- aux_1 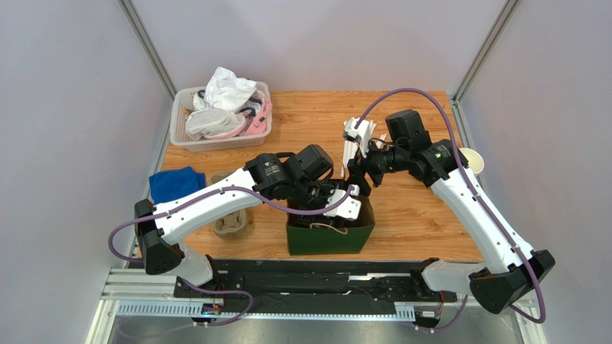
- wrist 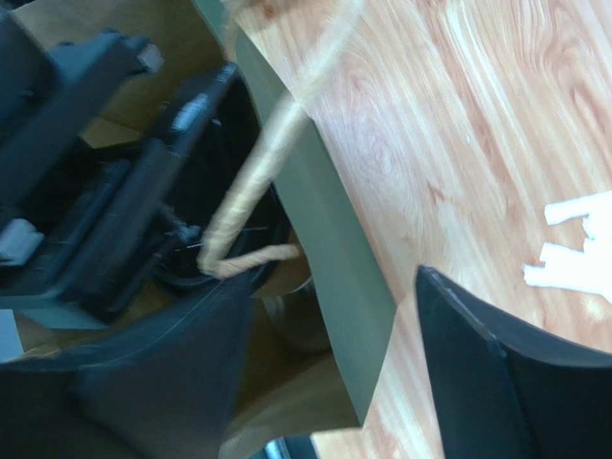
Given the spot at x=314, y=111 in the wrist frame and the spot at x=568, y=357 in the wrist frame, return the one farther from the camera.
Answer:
The spot at x=314, y=111 in the wrist frame.
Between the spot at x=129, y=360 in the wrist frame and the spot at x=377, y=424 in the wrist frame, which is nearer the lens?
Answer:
The spot at x=129, y=360 in the wrist frame.
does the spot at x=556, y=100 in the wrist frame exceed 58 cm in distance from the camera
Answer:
No.
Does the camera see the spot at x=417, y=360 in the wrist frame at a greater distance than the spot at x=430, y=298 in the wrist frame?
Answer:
Yes.
